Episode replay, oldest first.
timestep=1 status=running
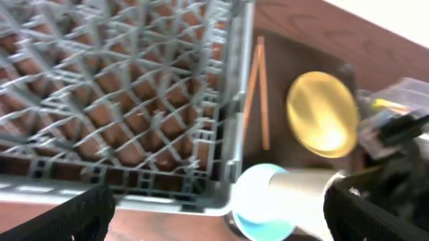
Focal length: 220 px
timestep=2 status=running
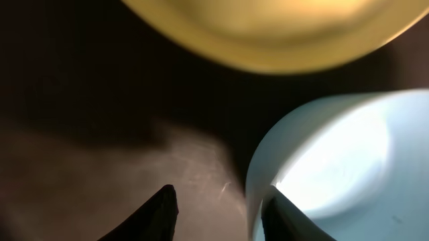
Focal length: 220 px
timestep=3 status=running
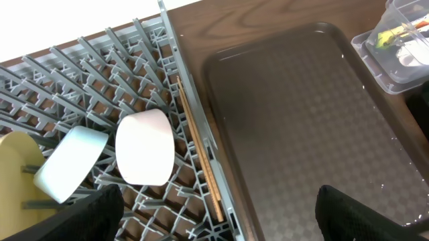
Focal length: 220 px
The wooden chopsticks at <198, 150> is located 0.273 metres from the end effector's fingertips.
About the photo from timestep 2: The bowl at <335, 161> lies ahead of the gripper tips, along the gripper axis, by 0.031 metres.
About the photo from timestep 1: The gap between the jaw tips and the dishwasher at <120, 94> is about 0.296 metres.
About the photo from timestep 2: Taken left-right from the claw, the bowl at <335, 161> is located 0.069 metres right.
